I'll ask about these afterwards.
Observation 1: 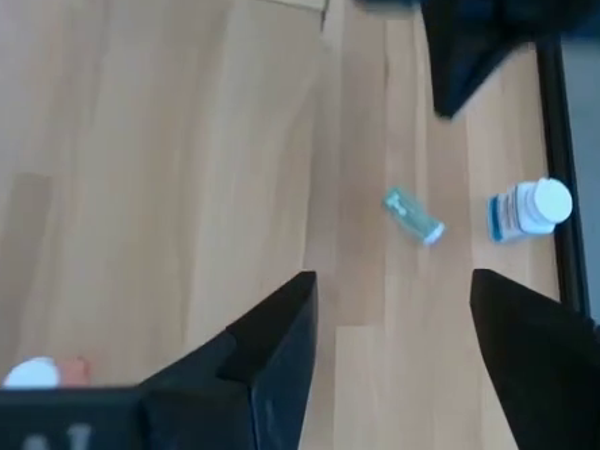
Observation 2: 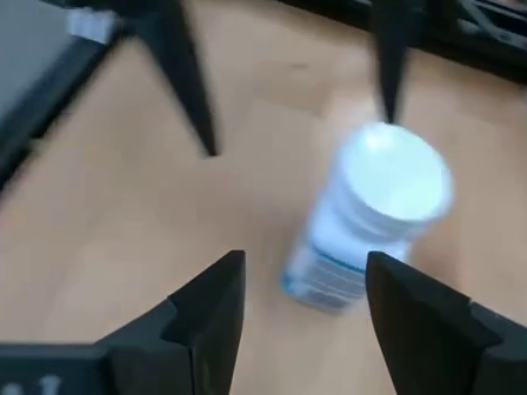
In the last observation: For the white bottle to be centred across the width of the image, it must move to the left.
